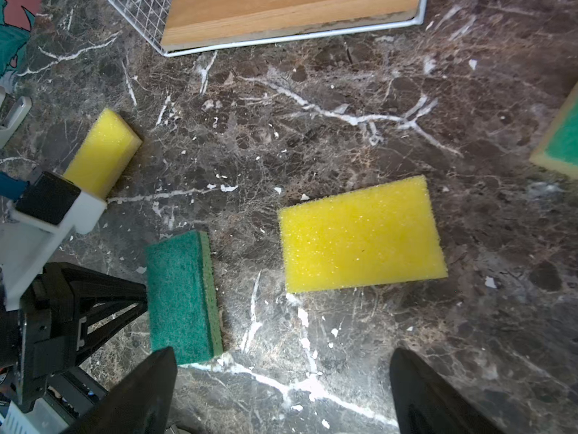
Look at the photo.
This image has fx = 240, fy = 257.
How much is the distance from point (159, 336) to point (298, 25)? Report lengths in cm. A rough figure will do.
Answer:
32 centimetres
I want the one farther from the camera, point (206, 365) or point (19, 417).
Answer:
point (19, 417)
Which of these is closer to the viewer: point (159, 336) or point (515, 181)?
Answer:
point (515, 181)
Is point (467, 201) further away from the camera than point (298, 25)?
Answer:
no
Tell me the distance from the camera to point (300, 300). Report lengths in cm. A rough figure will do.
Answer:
21 centimetres
